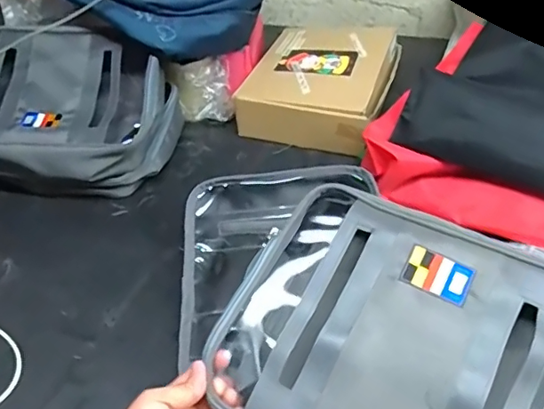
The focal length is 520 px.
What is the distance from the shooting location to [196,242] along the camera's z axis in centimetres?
59.0

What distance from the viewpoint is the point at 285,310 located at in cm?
42.2

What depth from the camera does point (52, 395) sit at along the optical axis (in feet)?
1.659

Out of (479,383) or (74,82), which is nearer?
(479,383)

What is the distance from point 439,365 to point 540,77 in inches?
22.28

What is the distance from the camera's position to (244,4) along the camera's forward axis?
30.55 inches

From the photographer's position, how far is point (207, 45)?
0.784 metres

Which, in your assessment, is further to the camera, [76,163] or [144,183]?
[144,183]

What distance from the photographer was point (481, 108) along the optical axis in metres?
0.639

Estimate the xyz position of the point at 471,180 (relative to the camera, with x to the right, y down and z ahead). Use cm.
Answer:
(25.1, -3.0, 65.8)

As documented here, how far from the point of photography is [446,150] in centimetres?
65.9

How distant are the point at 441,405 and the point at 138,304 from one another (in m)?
0.351

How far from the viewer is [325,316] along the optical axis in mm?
412

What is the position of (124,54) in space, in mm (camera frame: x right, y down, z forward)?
(-213, -215, 752)

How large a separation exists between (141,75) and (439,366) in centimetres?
58.1

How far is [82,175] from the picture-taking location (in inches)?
26.19

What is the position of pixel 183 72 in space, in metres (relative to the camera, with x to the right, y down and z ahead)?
(-0.139, -0.207, 0.821)

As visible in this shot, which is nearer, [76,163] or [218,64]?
[76,163]

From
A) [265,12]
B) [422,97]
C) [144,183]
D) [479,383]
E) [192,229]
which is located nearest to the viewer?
[479,383]

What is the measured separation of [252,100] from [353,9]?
0.491 metres

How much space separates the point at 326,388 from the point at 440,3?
94.4 cm

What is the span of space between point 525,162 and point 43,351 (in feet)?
1.914

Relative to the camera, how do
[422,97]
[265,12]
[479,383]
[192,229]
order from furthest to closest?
[265,12], [422,97], [192,229], [479,383]
